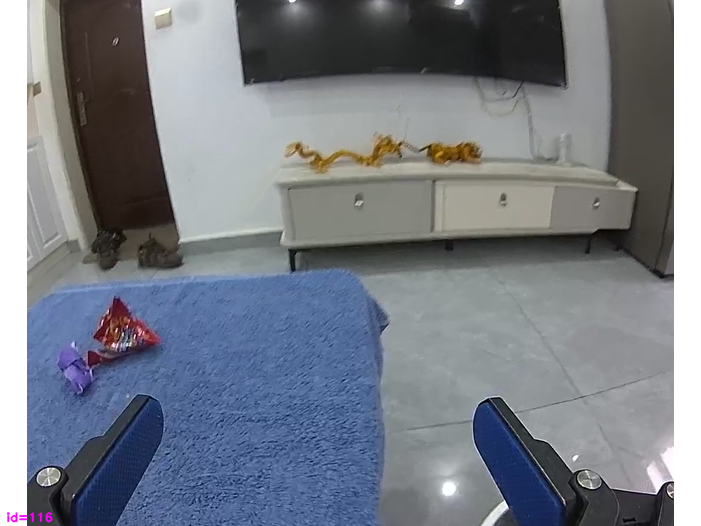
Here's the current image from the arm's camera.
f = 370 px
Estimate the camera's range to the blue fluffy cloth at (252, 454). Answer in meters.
Approximately 0.26m
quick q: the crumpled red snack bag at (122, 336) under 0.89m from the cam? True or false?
True
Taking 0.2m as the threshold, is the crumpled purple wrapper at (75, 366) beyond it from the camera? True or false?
True
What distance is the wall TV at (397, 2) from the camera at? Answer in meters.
Approximately 1.31m
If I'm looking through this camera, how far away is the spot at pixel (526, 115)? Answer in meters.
Approximately 1.61m
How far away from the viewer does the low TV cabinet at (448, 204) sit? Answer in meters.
Approximately 1.50m
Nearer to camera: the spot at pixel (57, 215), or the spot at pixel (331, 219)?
The spot at pixel (331, 219)
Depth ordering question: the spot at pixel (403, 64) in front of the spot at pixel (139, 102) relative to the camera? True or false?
True
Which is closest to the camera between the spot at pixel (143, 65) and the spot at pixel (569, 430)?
The spot at pixel (569, 430)
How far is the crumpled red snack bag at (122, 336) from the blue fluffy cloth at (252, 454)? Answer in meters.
Approximately 0.24m
